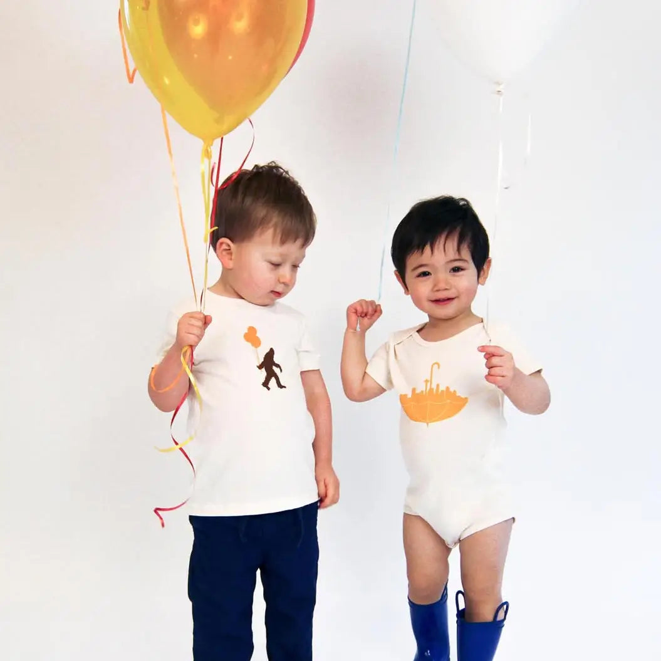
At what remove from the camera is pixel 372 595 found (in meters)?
1.84

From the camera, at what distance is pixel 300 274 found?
1.82 metres

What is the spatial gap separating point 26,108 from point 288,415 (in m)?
0.97

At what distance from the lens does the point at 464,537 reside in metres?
1.34

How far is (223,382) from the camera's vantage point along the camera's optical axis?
1295 mm

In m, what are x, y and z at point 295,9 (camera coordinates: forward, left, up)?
(1.23, 0.06, 0.51)

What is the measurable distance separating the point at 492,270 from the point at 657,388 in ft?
1.59

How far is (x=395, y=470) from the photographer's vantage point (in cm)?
187

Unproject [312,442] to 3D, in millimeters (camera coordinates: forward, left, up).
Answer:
(1386, 32, -199)

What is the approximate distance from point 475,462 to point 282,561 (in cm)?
37

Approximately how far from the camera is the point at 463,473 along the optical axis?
1335 millimetres

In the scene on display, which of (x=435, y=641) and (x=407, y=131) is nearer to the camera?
(x=435, y=641)

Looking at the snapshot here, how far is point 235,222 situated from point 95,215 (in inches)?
22.2

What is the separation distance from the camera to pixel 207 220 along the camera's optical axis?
4.04 ft

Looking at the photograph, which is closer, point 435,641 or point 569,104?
point 435,641

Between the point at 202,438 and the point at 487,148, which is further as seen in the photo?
the point at 487,148

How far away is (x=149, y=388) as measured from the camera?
1286mm

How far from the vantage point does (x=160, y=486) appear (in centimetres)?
178

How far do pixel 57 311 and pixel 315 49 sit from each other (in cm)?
85

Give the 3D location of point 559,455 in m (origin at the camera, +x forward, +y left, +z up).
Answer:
(1.86, -0.55, -0.30)

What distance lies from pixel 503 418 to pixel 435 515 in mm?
217
